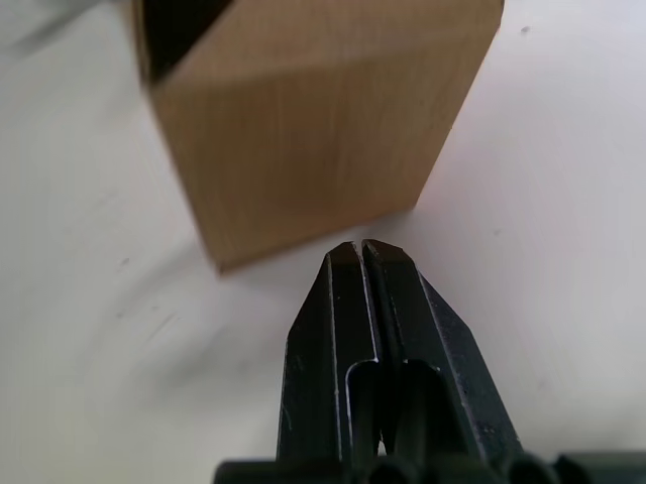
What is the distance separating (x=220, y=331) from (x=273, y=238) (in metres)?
0.03

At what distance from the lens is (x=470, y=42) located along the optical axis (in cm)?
7.2

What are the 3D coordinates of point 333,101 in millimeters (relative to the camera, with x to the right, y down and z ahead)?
(2, -25, 72)

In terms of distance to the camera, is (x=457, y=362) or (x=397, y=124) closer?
(x=457, y=362)

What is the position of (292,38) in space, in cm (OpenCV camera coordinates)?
(-0.5, -3.2, 6.3)

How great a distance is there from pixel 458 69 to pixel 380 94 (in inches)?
0.66

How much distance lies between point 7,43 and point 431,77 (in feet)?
0.57

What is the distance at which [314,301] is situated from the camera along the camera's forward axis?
71 millimetres

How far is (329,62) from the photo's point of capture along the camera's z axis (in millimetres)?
65

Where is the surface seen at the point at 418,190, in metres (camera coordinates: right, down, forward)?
(0.027, -0.014, 0.112)

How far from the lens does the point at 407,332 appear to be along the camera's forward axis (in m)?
0.06

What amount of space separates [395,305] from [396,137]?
41mm

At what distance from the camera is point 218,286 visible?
10.6cm

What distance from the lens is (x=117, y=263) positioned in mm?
108

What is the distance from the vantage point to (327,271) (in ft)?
0.26

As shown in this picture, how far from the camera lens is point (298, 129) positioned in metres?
0.07

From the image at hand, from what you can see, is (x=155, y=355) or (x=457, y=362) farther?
(x=155, y=355)

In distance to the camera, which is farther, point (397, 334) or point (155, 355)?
point (155, 355)

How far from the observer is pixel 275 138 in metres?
0.07

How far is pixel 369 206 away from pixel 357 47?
0.05 meters
